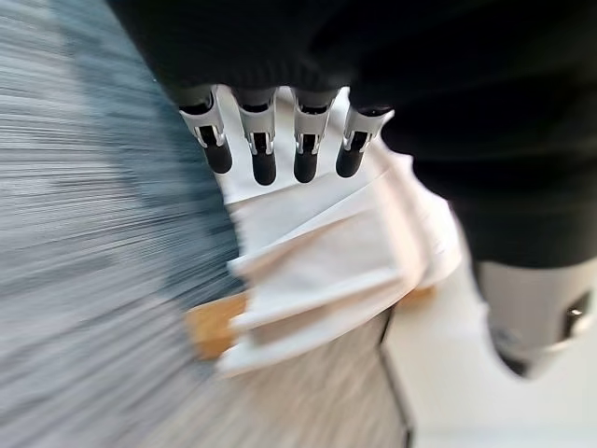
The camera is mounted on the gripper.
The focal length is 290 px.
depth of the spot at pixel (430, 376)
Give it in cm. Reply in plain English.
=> Depth: 173.9 centimeters.
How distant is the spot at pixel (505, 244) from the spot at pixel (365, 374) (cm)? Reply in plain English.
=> roughly 155.2 centimeters
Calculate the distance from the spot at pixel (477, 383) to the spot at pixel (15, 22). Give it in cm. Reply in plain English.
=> About 223.8 centimeters.
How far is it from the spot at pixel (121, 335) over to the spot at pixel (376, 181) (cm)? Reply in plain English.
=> Looks like 58.0 centimeters.
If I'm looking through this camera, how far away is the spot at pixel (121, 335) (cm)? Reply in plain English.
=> It's 58.8 centimeters away.
